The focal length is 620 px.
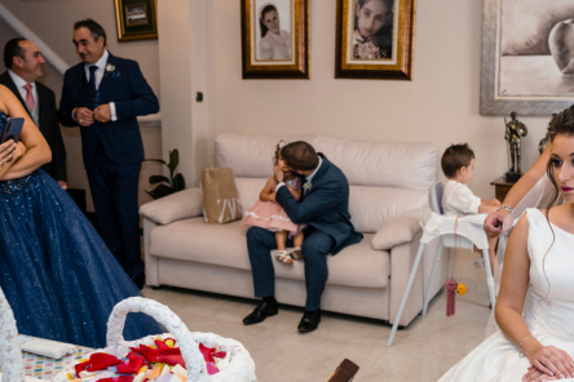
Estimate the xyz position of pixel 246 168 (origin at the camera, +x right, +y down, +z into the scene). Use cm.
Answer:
(-29, -16, 451)

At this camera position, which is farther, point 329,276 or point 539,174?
point 329,276

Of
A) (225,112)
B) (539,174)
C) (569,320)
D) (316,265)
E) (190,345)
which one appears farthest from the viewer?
(225,112)

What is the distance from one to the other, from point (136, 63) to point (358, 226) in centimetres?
191

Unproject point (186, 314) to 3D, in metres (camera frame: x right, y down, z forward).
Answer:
(-0.60, 0.75, 3.76)

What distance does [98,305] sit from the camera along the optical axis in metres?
2.30

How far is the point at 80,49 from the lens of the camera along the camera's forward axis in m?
4.20

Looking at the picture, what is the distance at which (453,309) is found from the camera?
3.19 m

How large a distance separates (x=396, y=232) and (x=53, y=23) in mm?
3924

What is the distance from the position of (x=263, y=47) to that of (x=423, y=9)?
4.20ft

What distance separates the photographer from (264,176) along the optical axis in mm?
4454

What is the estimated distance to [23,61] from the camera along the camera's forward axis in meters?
3.90

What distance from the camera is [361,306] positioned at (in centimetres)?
346

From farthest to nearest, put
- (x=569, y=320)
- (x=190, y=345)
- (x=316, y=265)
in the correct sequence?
1. (x=316, y=265)
2. (x=569, y=320)
3. (x=190, y=345)

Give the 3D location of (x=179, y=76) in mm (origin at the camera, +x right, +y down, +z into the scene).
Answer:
(-830, -886, 4881)

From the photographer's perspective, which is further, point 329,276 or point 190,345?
point 329,276

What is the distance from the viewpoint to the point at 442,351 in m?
3.09

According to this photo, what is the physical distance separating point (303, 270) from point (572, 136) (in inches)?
85.9

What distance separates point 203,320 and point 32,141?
1636mm

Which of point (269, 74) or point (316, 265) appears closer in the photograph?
point (316, 265)

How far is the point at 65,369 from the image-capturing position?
1054mm

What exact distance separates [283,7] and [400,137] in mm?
1321

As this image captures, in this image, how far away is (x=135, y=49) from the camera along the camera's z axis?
5.29 meters
